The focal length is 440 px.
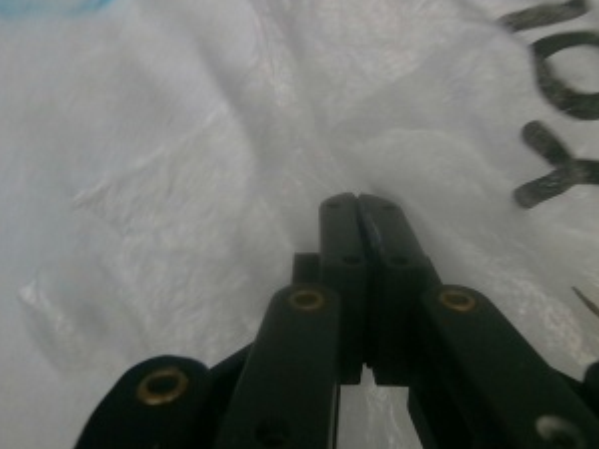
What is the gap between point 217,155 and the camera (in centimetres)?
13.0

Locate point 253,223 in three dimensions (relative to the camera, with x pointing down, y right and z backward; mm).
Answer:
(0, -13, -122)

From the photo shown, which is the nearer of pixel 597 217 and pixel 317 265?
pixel 317 265

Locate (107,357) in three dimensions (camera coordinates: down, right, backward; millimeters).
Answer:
(33, -48, -111)

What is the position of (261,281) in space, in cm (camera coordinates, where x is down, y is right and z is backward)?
(1.5, -1.0, -11.6)

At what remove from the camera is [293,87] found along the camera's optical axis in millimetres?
138

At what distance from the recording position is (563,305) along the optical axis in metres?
0.117

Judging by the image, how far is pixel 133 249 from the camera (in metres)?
0.120

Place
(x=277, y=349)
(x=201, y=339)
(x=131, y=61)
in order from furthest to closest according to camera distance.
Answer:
1. (x=131, y=61)
2. (x=201, y=339)
3. (x=277, y=349)

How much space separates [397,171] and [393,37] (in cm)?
5.6

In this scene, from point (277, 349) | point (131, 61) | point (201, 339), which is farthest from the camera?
point (131, 61)

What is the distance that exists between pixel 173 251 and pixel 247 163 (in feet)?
0.107

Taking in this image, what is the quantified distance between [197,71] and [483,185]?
0.096 meters

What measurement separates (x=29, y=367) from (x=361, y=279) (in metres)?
0.086

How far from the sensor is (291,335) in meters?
0.064

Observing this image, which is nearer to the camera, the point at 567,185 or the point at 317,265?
the point at 317,265

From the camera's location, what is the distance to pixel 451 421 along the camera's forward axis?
0.063 metres

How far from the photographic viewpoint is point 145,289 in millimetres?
116

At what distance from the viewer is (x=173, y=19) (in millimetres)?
148

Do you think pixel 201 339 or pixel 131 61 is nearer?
pixel 201 339

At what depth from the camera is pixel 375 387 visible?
0.091m
